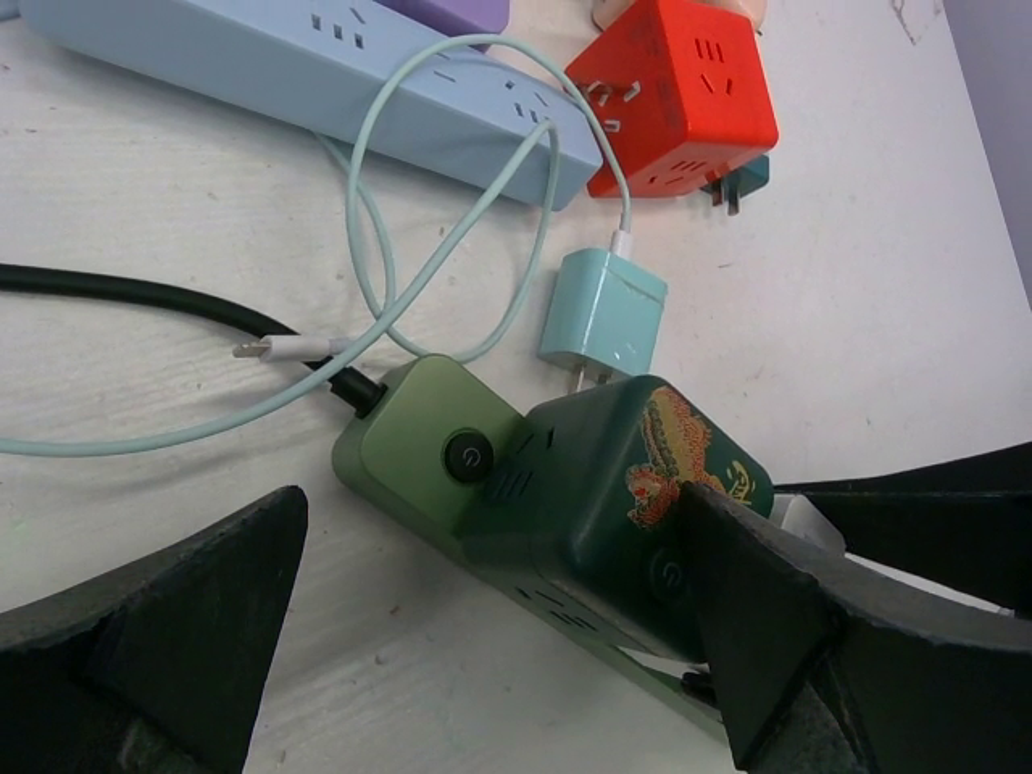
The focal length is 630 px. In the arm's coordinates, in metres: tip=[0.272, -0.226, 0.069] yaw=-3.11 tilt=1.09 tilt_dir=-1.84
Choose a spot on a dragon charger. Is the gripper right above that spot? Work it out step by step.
Dragon charger: at (645, 486)
Going straight down, the gripper lands at: (437, 496)
Offset right in the image ≈ 0.028 m
Offset up in the image ≈ 0.002 m
Image right, in the arm's axes = (cos(yaw), sin(yaw)) = (cos(-3.11), sin(-3.11)) = (-1.000, -0.032)
Image up, in the arm's axes = (-sin(yaw), cos(yaw)) = (0.032, -1.000)
Move = offset right * image right + offset up * image up = 0.028 * (-1.000, -0.032) + 0.002 * (0.032, -1.000) = (-0.028, -0.003) m
Goal = tip + move = (0.272, -0.226) + (-0.028, -0.003) = (0.244, -0.229) m
Distance to move = sqrt((-0.028)^2 + (-0.003)^2) = 0.028 m
Lined up (within 0.02 m)? 0.028 >= 0.02, so no
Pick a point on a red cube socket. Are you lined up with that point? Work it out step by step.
Red cube socket: at (678, 95)
Going straight down, the gripper lands at: (437, 496)
Offset right in the image ≈ 0.085 m
Offset up in the image ≈ 0.145 m
Image right, in the arm's axes = (cos(yaw), sin(yaw)) = (cos(-3.11), sin(-3.11)) = (-1.000, -0.032)
Image up, in the arm's axes = (-sin(yaw), cos(yaw)) = (0.032, -1.000)
Move = offset right * image right + offset up * image up = 0.085 * (-1.000, -0.032) + 0.145 * (0.032, -1.000) = (-0.080, -0.148) m
Goal = tip + move = (0.272, -0.226) + (-0.080, -0.148) = (0.192, -0.374) m
Distance to move = sqrt((-0.080)^2 + (-0.148)^2) = 0.168 m
Lined up (within 0.02 m)? 0.168 >= 0.02, so no
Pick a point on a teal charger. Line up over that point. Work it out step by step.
Teal charger: at (600, 312)
Going straight down, the gripper lands at: (437, 496)
Offset right in the image ≈ 0.068 m
Offset up in the image ≈ 0.067 m
Image right, in the arm's axes = (cos(yaw), sin(yaw)) = (cos(-3.11), sin(-3.11)) = (-1.000, -0.032)
Image up, in the arm's axes = (-sin(yaw), cos(yaw)) = (0.032, -1.000)
Move = offset right * image right + offset up * image up = 0.068 * (-1.000, -0.032) + 0.067 * (0.032, -1.000) = (-0.066, -0.069) m
Goal = tip + move = (0.272, -0.226) + (-0.066, -0.069) = (0.206, -0.295) m
Distance to move = sqrt((-0.066)^2 + (-0.069)^2) = 0.095 m
Lined up before the move (within 0.02 m)? 0.095 >= 0.02, so no
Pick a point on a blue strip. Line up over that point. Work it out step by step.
Blue strip: at (324, 66)
Going straight down, the gripper lands at: (437, 496)
Offset right in the image ≈ -0.038 m
Offset up in the image ≈ 0.118 m
Image right, in the arm's axes = (cos(yaw), sin(yaw)) = (cos(-3.11), sin(-3.11)) = (-1.000, -0.032)
Image up, in the arm's axes = (-sin(yaw), cos(yaw)) = (0.032, -1.000)
Move = offset right * image right + offset up * image up = -0.038 * (-1.000, -0.032) + 0.118 * (0.032, -1.000) = (0.042, -0.117) m
Goal = tip + move = (0.272, -0.226) + (0.042, -0.117) = (0.314, -0.343) m
Distance to move = sqrt(0.042^2 + (-0.117)^2) = 0.124 m
Lined up before the move (within 0.02 m)? 0.124 >= 0.02, so no
